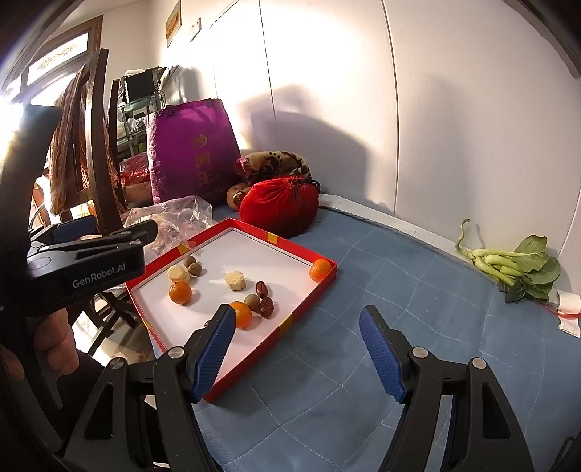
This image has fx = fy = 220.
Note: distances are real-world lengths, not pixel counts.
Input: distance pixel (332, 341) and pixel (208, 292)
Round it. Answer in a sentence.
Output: The real-world distance between pixel (332, 341) and pixel (208, 292) is approximately 20 centimeters.
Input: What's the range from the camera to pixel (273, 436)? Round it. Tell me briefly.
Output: Measured from the camera, pixel (273, 436) is 16 centimeters away.
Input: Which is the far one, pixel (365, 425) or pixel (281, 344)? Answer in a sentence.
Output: Seen from the camera, of pixel (365, 425) and pixel (281, 344) the further one is pixel (281, 344).
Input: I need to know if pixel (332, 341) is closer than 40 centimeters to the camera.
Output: Yes
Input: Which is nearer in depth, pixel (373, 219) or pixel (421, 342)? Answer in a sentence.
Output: When pixel (373, 219) and pixel (421, 342) are compared by distance to the camera, the closer is pixel (421, 342).
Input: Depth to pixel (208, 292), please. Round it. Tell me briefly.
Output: The distance from the camera to pixel (208, 292) is 32 centimeters.
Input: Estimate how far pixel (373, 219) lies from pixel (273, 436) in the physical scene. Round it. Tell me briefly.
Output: From pixel (273, 436) to pixel (373, 219) it is 42 centimeters.
